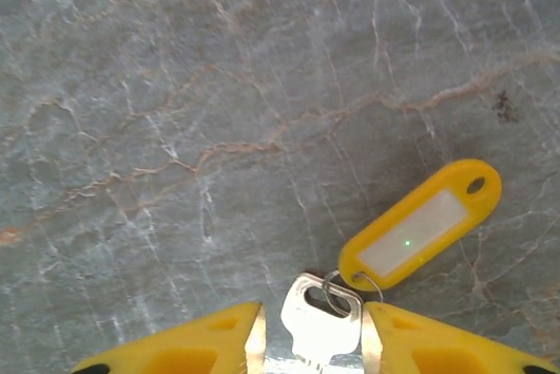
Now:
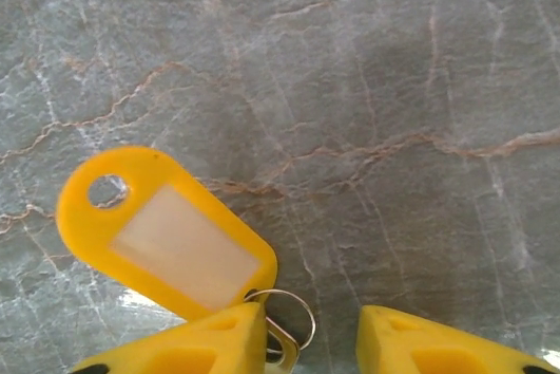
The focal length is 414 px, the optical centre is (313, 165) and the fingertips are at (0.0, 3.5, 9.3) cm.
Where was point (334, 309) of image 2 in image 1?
[321, 233]
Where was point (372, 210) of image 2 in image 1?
[343, 155]
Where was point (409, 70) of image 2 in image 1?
[361, 54]
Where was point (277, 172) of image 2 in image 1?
[277, 133]
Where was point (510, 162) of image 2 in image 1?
[437, 110]
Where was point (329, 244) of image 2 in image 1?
[315, 183]
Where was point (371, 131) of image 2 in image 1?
[339, 98]
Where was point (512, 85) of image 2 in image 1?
[431, 57]
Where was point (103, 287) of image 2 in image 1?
[158, 231]
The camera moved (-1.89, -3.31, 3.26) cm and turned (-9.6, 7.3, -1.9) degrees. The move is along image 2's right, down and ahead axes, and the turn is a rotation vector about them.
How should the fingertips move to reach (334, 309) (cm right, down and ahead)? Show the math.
In image 1: (321, 233)
Lens distortion: small
Without the rotation = (321, 233) rotated by (9.6, -7.3, 1.9) degrees = (267, 162)
Disparity in y = 162 - 309 = -147 px
Pixels from centre = 162 - 165 = -3 px
Depth = (focal length * move down - pixels from centre * move ahead) / disparity = (414 * (-3.31) - (-3) * 3.26) / (-147) = (-1370.34 - (-9.78)) / (-147) = -1360.56 / (-147) = 9.3 cm
Right of the camera = (x - centre x) * depth / focal length = (334 - 313) * 9.3 / 414 = 0.5 cm
Down from the camera = (y - centre y) * depth / focal length = (309 - 165) * 9.3 / 414 = 3.2 cm
From the fingertips = (right, down, depth) - fingertips = (0.5, 3.2, 9.3) - (0.0, 3.5, 9.3) = (0.5, -0.3, 0.0) cm
Would the fingertips close on that exact spot? yes
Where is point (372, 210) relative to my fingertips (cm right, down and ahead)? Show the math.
In image 1: (343, 155)
Lens distortion: small
Without the rotation = (343, 155) rotated by (9.6, -7.3, 1.9) degrees = (292, 85)
Disparity in y = 85 - 210 = -125 px
Pixels from centre = 85 - 165 = -80 px
Depth = (focal length * move down - pixels from centre * move ahead) / disparity = (414 * (-3.31) - (-80) * 3.26) / (-125) = (-1370.34 - (-260.8)) / (-125) = -1109.54 / (-125) = 8.9 cm
Right of the camera = (x - centre x) * depth / focal length = (372 - 313) * 8.9 / 414 = 1.3 cm
Down from the camera = (y - centre y) * depth / focal length = (210 - 165) * 8.9 / 414 = 1.0 cm
From the fingertips = (right, down, depth) - fingertips = (1.3, 1.0, 8.9) - (0.0, 3.5, 9.3) = (1.3, -2.5, -0.4) cm
Would the fingertips close on that exact spot? no
